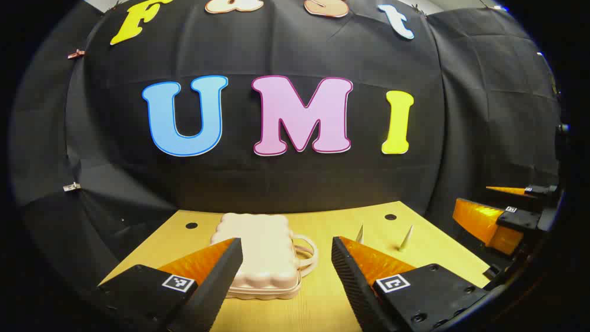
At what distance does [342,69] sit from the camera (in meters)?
0.58

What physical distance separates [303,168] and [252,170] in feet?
0.60

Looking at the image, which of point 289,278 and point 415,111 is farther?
point 415,111

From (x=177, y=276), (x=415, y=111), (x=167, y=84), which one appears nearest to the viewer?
(x=177, y=276)

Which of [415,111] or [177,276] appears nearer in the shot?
[177,276]

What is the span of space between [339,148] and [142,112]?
2.545ft

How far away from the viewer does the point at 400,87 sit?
2.051ft

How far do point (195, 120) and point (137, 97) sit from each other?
0.996ft

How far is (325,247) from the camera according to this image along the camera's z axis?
56.0 cm

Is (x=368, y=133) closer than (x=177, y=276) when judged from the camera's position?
No

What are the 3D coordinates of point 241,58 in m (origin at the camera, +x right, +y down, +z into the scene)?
(-0.179, -0.402, 0.520)

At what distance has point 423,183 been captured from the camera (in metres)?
0.81

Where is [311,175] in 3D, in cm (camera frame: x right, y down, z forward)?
(6.3, 4.3, 71.4)

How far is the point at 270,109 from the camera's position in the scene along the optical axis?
59.4 centimetres

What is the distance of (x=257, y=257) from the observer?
348mm

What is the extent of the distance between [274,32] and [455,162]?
1.04m

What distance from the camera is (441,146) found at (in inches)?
29.53

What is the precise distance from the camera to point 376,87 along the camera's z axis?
61.6 centimetres

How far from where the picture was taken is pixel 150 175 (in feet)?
2.06

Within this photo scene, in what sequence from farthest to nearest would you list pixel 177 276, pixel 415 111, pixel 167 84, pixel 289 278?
pixel 415 111, pixel 167 84, pixel 289 278, pixel 177 276

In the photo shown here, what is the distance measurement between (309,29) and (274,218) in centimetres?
72.9

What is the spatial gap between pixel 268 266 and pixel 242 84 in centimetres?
58.8

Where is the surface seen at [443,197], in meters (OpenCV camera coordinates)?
(0.791, 0.207, 0.772)
